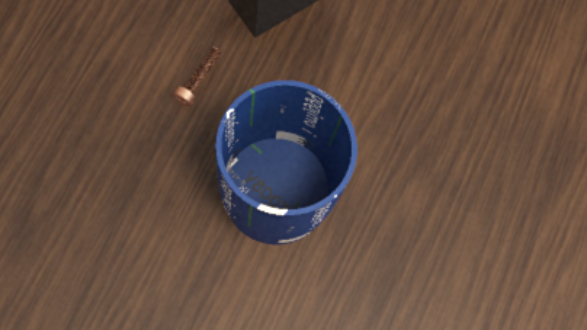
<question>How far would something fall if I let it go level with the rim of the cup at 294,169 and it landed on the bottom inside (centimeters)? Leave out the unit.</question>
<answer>5.7</answer>
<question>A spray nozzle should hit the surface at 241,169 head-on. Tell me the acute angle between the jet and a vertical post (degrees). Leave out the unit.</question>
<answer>0</answer>
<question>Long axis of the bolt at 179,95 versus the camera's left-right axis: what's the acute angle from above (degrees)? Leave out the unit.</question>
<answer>59</answer>
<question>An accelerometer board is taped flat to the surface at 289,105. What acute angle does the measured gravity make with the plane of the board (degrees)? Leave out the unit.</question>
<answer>1</answer>
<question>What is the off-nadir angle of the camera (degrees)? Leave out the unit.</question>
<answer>17</answer>
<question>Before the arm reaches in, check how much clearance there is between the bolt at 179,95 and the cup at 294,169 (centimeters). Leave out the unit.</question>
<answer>3.0</answer>
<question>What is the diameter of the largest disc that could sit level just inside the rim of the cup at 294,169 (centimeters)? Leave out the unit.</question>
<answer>4.7</answer>
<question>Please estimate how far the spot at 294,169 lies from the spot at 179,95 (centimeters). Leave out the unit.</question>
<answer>6.0</answer>
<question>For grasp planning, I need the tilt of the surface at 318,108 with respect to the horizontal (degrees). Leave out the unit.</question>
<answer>90</answer>
